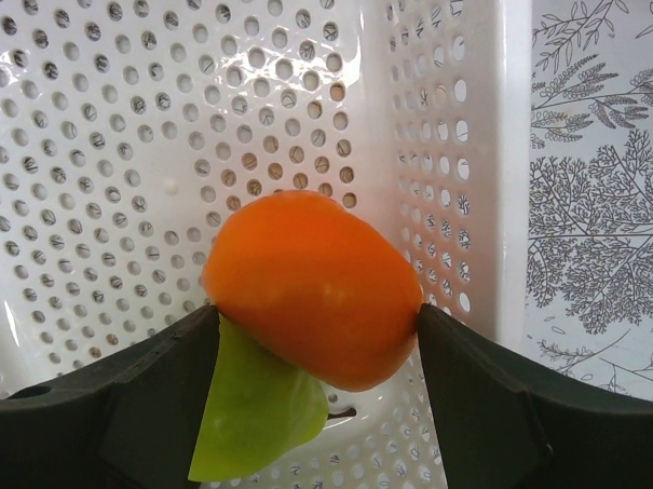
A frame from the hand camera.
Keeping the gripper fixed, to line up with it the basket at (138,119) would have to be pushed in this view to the right.
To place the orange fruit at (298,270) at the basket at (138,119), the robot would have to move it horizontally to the left in the image.
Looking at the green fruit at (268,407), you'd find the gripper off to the right in this shot.
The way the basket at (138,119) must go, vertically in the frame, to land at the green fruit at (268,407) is down.
